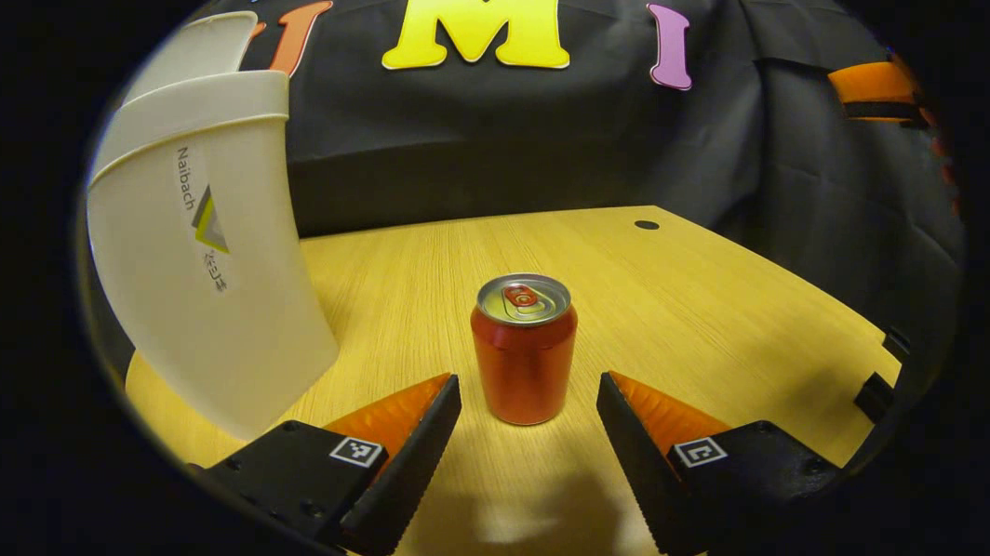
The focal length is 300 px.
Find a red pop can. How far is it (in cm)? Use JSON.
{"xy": [523, 314], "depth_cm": 14.8}
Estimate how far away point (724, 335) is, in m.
0.265
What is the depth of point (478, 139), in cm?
50.1
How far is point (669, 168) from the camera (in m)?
0.664
